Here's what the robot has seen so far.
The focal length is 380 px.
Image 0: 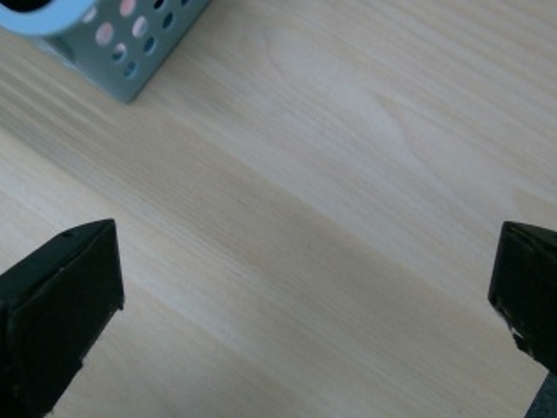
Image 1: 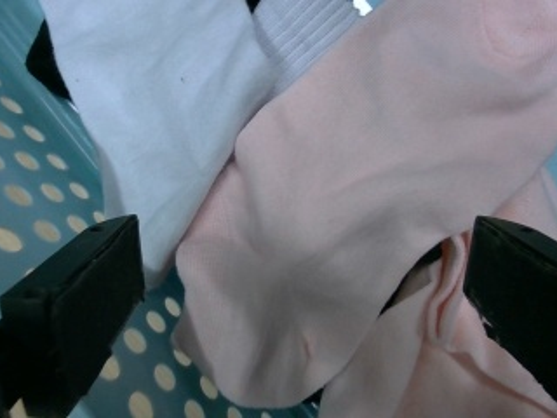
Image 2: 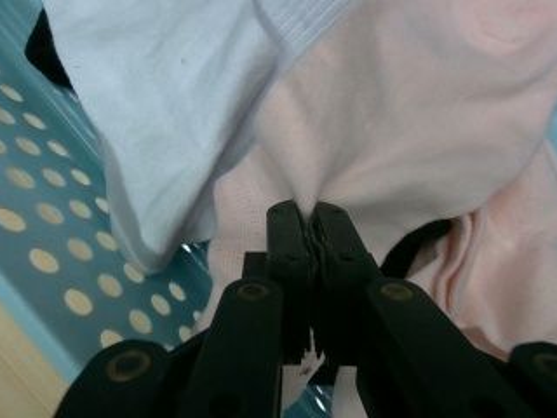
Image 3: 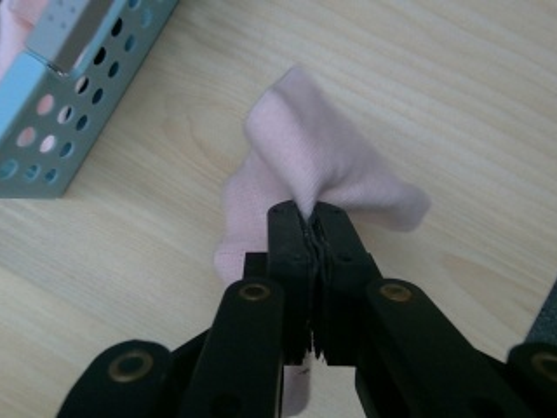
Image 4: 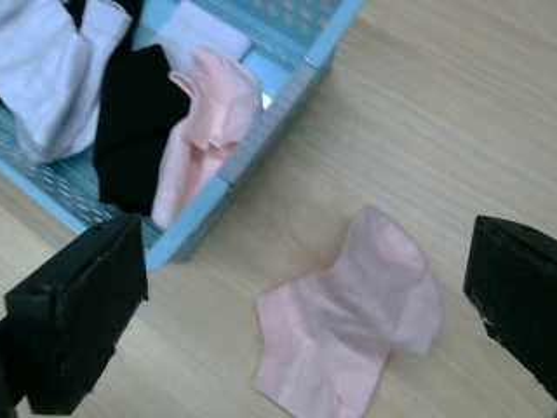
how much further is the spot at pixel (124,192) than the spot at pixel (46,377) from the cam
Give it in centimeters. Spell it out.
Nineteen centimetres.
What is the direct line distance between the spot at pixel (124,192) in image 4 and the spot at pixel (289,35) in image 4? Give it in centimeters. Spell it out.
Seventeen centimetres.
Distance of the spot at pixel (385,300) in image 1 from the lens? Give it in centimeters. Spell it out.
Thirteen centimetres.
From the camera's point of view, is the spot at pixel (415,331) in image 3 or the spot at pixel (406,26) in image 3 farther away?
The spot at pixel (406,26) in image 3.
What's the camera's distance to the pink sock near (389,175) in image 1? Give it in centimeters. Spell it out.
Twelve centimetres.
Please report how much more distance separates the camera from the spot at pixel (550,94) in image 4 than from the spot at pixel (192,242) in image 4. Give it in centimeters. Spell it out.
Four centimetres.
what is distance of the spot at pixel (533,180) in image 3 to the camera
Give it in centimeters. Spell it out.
Twenty centimetres.
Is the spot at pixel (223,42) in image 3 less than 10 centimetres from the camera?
No.
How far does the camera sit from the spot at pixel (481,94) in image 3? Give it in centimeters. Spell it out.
Twenty centimetres.
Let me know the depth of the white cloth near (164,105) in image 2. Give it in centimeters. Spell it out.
Fourteen centimetres.
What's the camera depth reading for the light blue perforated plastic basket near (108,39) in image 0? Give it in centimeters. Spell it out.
Fifteen centimetres.
